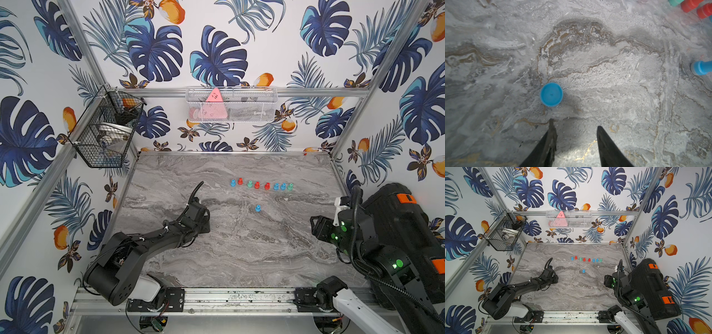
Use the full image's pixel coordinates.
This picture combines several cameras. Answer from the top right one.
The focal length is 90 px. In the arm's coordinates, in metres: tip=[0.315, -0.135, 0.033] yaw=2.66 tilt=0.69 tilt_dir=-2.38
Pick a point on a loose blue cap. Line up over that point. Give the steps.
Loose blue cap: pixel (551, 94)
Where the gripper would land: (571, 124)
Error right in the picture ≈ -0.026 m
Error up in the picture ≈ 0.035 m
Picture right, in the arm's axes = (cos(yaw), sin(yaw)) = (cos(2.66), sin(2.66)) = (-0.886, 0.463)
Picture up, in the arm's axes = (-sin(yaw), cos(yaw)) = (-0.463, -0.886)
Move = error right × picture right + error up × picture up = -0.026 × (-0.886, 0.463) + 0.035 × (-0.463, -0.886) = (0.007, -0.043) m
New position = tip + move = (0.315, -0.135) + (0.007, -0.043) = (0.322, -0.178) m
Distance to move = √(0.007² + (-0.043)²) = 0.044 m
Lined up already (within 0.02 m)? 0.044 ≥ 0.02, so no
